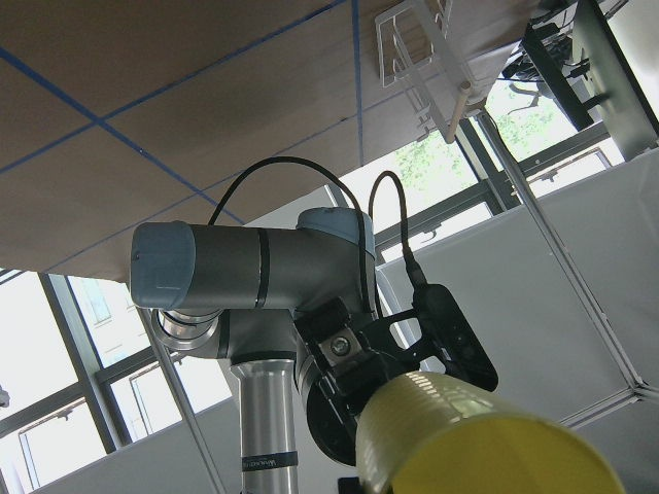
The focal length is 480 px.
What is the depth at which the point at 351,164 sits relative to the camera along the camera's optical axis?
1382 mm

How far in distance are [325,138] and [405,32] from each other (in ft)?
1.106

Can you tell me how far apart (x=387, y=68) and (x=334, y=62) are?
15.4 centimetres

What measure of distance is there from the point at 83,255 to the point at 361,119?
70.8 cm

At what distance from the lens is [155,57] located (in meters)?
0.596

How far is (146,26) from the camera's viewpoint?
21.38 inches

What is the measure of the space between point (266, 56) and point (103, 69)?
22.8 cm

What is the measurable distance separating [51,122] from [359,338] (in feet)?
1.823

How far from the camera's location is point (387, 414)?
6.79 inches

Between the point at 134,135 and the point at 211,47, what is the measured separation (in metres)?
0.201

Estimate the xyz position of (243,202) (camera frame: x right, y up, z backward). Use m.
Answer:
(-0.226, 0.125, -1.254)

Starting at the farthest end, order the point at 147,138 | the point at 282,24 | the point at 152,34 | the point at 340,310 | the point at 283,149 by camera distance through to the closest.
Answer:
the point at 283,149 → the point at 147,138 → the point at 282,24 → the point at 152,34 → the point at 340,310

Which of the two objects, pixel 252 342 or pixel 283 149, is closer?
pixel 252 342

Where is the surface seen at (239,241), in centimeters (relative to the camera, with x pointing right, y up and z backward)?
(-8.4, 0.8, -44.3)

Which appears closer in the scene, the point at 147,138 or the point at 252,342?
the point at 252,342

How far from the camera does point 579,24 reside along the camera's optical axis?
102.2 cm

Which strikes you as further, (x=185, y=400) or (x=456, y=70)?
(x=185, y=400)

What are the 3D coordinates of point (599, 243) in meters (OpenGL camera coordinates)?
(1.523, 0.036, -2.701)

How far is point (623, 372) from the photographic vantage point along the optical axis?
130.2 cm

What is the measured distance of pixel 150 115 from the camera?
709 millimetres

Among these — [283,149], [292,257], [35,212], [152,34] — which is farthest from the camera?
[283,149]

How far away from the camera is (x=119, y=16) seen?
0.513 meters

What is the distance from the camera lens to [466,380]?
354mm
